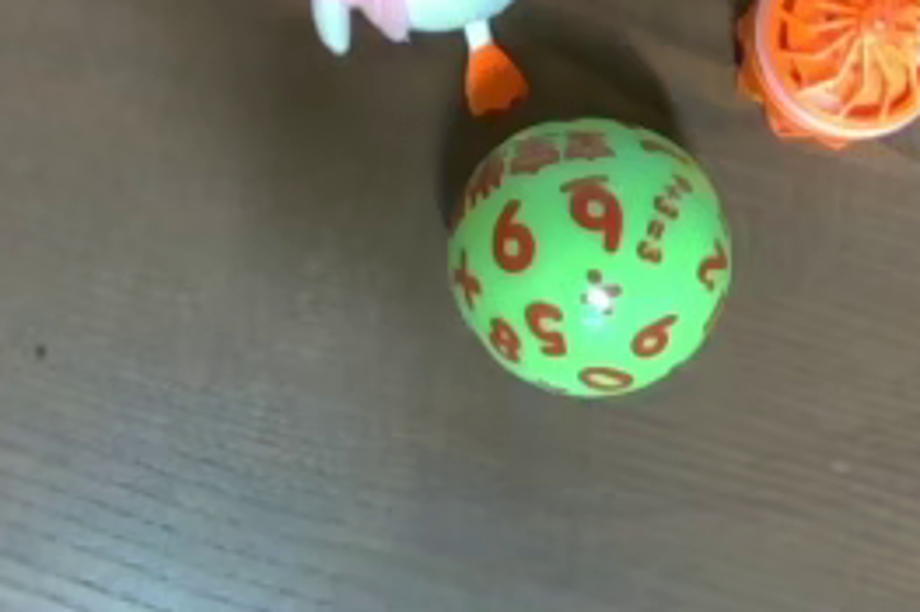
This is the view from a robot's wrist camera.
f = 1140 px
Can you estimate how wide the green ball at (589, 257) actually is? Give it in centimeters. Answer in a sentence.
Measured across, the green ball at (589, 257) comes to 6.3 centimeters.

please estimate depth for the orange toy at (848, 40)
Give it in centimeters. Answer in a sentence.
From the lens, the orange toy at (848, 40) is about 29.4 centimeters away.

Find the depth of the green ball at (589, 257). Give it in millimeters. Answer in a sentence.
The estimated depth of the green ball at (589, 257) from the camera is 243 millimeters.

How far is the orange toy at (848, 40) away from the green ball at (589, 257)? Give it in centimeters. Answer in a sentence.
The Euclidean distance from the orange toy at (848, 40) to the green ball at (589, 257) measures 10.7 centimeters.

